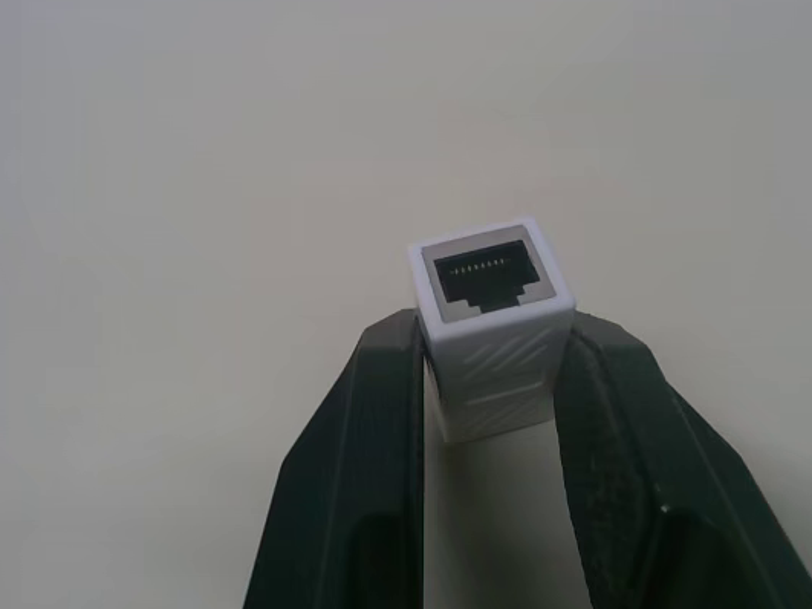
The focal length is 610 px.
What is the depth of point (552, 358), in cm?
9.3
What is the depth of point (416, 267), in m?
0.091
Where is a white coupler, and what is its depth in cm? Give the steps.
Location: (491, 325)
Edges: (427, 344), (574, 314)
Apparent size = sqrt((574 - 427)^2 + (344 - 314)^2) = 150 px
Real size: about 2.1 cm
Depth = focal length * real size / apparent size = 610 * 2.1 / 150 = 8.5 cm
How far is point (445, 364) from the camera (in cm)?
8.9
